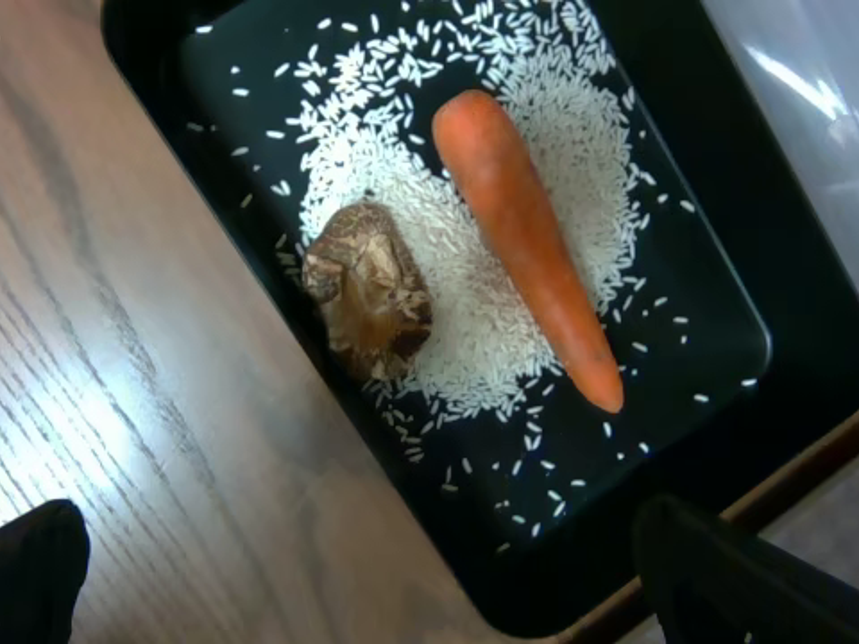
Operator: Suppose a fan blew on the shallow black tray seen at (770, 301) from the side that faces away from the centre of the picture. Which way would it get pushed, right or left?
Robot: Left.
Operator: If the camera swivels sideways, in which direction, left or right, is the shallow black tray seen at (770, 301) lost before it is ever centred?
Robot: Left.
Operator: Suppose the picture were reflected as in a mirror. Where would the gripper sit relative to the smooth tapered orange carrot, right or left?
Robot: Right.
